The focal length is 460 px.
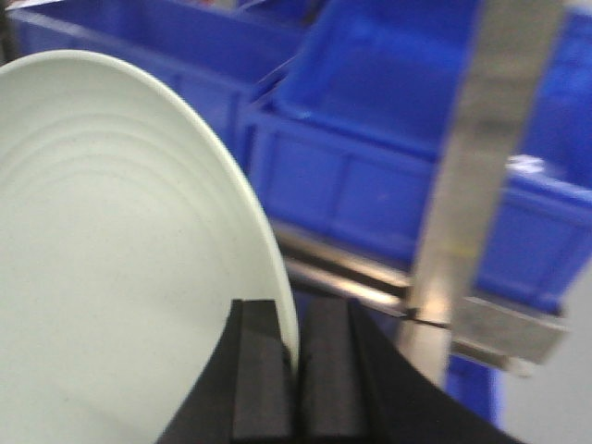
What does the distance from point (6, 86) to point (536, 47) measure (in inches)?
15.25

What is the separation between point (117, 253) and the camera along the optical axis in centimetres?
15.7

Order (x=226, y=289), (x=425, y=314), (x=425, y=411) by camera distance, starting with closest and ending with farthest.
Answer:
1. (x=425, y=411)
2. (x=226, y=289)
3. (x=425, y=314)

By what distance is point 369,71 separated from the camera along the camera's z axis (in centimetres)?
78.1

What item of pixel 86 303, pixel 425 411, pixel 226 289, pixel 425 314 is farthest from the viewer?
pixel 425 314

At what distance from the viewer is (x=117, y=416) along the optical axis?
0.516ft

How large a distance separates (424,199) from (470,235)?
0.085 metres

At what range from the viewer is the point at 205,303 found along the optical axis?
14.4 centimetres

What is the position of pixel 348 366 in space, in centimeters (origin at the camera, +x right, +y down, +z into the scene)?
(1.0, 3.2, 9.1)

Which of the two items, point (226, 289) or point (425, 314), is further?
point (425, 314)

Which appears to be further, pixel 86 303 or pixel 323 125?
pixel 323 125

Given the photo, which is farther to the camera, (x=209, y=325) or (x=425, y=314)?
(x=425, y=314)

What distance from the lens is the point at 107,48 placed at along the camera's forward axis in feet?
2.364

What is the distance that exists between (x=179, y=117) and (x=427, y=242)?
1.377ft

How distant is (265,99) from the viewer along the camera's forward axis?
0.630m

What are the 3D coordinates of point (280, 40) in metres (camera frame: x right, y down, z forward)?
(-0.027, -0.300, 0.825)

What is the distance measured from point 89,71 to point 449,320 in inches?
19.63

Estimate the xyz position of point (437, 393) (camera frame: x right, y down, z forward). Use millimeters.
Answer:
(24, 31, 76)

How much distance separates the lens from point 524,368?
583 millimetres

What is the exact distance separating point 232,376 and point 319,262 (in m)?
0.534

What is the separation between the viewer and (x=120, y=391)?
15.7 cm

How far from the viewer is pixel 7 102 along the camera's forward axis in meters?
0.163

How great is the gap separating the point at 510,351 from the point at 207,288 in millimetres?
555
